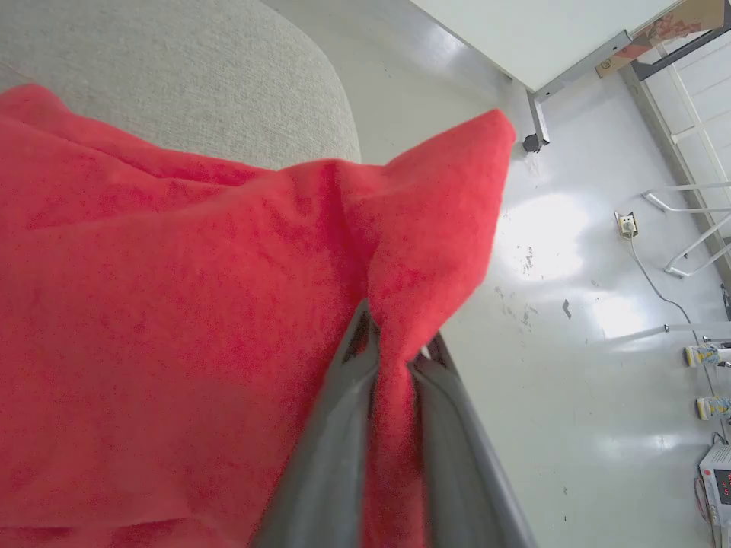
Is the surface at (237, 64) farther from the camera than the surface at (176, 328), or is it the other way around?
the surface at (237, 64)
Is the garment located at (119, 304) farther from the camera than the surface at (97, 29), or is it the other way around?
the surface at (97, 29)
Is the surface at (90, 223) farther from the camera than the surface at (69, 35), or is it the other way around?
the surface at (69, 35)
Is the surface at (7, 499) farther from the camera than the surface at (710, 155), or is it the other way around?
the surface at (710, 155)
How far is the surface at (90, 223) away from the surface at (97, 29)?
145 millimetres
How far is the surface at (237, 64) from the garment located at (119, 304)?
199 millimetres
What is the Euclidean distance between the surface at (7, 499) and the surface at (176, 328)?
70 millimetres
